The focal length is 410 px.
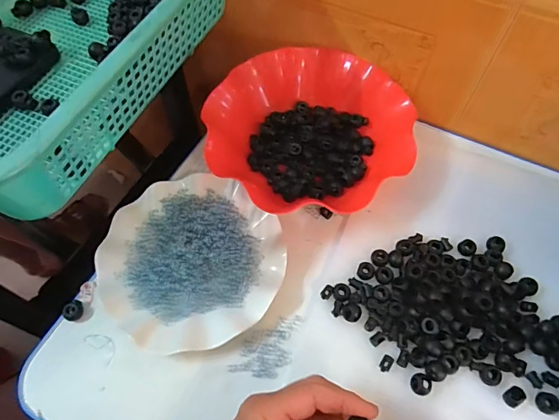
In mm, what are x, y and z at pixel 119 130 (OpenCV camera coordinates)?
(-144, -71, 366)

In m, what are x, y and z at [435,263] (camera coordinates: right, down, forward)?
(0.155, 0.053, 0.407)

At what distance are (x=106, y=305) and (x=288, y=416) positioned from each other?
8.49 inches

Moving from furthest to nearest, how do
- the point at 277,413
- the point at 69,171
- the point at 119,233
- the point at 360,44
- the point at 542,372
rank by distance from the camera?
the point at 360,44, the point at 119,233, the point at 542,372, the point at 69,171, the point at 277,413

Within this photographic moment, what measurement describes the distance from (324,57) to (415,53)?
0.103 m

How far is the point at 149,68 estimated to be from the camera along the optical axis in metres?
0.362

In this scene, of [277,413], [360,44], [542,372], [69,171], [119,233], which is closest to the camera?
[277,413]

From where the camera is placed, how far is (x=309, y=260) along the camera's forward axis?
16.82 inches

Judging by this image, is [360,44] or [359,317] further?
[360,44]

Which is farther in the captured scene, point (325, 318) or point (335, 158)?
point (335, 158)

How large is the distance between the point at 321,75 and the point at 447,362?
343 millimetres

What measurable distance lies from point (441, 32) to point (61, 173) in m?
0.386

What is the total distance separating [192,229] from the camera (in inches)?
16.58

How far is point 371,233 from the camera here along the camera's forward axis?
433 mm

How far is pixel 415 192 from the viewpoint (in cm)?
44.7

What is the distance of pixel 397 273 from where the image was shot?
40.6cm

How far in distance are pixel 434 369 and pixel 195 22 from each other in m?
0.394

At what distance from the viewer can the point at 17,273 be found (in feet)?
3.974

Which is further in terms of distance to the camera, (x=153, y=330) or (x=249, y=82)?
(x=249, y=82)

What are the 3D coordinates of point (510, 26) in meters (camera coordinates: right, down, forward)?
(0.218, -0.173, 0.387)

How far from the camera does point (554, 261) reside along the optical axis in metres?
0.413

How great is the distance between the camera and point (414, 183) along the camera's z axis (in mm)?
450

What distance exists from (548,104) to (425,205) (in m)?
0.162
